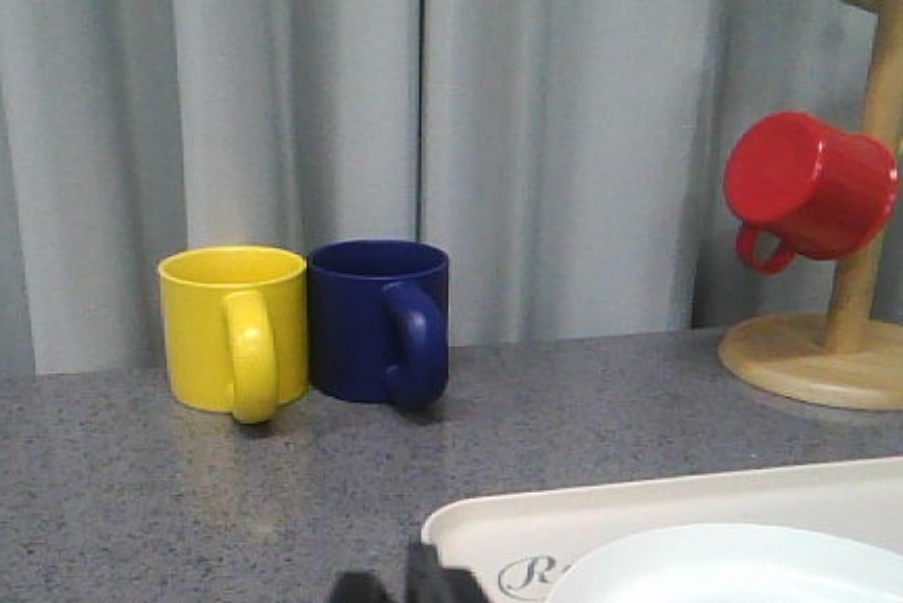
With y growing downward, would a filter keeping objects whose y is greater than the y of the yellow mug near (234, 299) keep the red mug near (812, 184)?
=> No
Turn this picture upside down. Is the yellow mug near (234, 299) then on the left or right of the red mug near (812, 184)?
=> Right
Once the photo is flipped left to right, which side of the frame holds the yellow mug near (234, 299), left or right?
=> Right
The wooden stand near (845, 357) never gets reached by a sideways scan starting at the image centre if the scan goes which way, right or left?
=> Left
